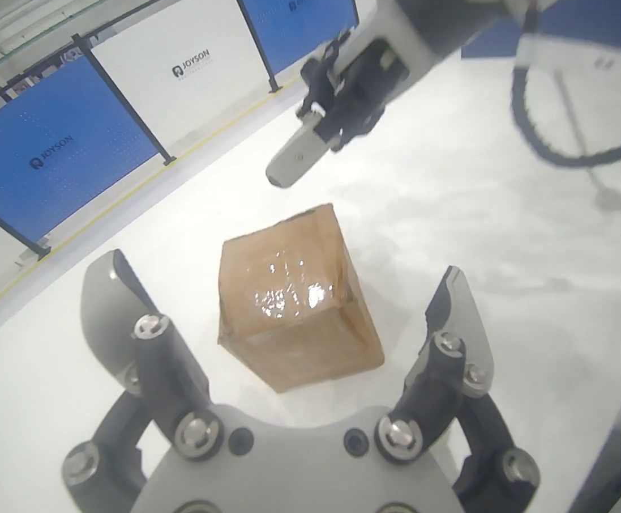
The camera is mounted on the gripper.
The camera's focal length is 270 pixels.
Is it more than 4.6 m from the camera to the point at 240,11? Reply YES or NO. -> NO.
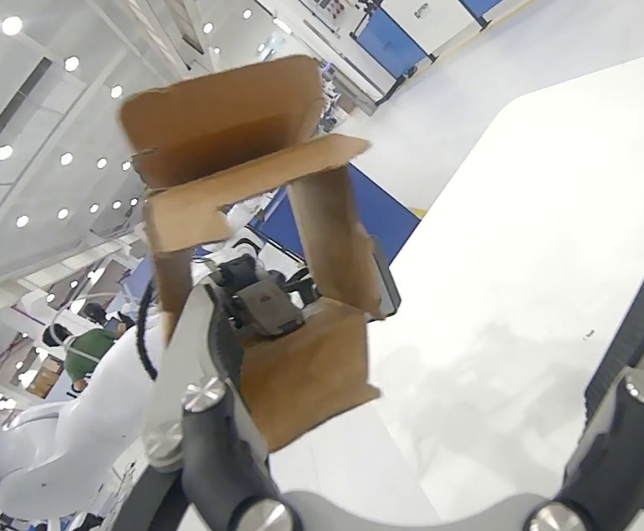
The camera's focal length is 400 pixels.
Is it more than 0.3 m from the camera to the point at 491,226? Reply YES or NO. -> YES.
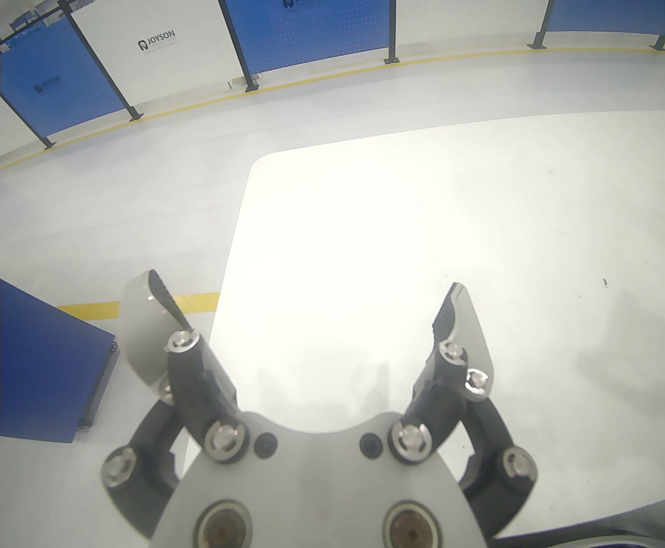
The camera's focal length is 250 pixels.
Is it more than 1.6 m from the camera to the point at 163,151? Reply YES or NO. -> YES.
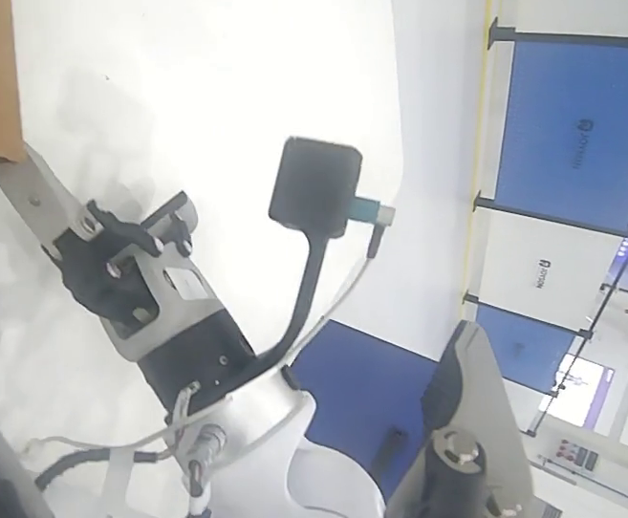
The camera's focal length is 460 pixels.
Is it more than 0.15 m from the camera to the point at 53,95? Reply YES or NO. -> YES.
